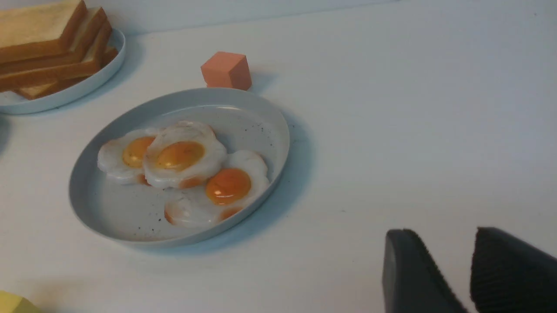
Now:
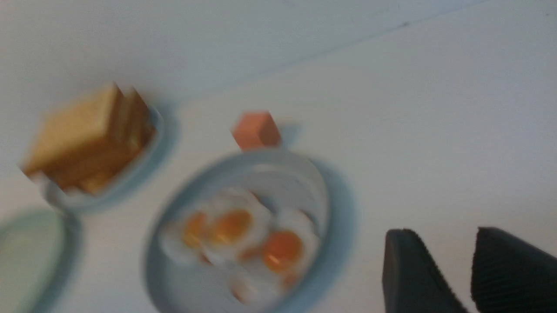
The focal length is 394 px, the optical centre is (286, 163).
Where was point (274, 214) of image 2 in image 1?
[229, 152]
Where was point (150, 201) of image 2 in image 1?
[96, 118]
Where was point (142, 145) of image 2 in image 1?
[98, 62]
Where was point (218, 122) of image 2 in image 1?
[188, 57]
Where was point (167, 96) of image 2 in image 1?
[138, 19]
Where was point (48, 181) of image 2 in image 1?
out of view
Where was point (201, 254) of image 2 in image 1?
[141, 177]
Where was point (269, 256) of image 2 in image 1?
[213, 189]
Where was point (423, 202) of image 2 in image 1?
[381, 167]
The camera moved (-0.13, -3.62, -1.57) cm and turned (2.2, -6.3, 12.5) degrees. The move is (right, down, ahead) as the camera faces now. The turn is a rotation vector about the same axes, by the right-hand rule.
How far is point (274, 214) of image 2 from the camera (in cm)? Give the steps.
Match in image 1: (229, 152)
Lens distortion: small
Corrected for the turn = (229, 152) rotated by (-2.2, 6.3, -12.5) degrees = (273, 175)
Parallax in y = 175 − 214 = -39 px
Pixels from centre = 175 − 163 = 12 px
Depth = (focal length × move down − pixels from centre × move ahead) / parallax = (394 × (-3.62) − 12 × (-1.57)) / (-39) = (-1426.28 − (-18.84)) / (-39) = -1407.44 / (-39) = 36.1 cm
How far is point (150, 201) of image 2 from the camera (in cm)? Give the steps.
Match in image 1: (96, 118)
Lens distortion: small
Corrected for the turn = (96, 118) rotated by (-2.2, 6.3, -12.5) degrees = (144, 170)
Parallax in y = 170 − 201 = -31 px
Pixels from centre = 170 − 163 = 7 px
Depth = (focal length × move down − pixels from centre × move ahead) / parallax = (394 × (-3.62) − 7 × (-1.57)) / (-31) = (-1426.28 − (-10.99)) / (-31) = -1415.29 / (-31) = 45.7 cm
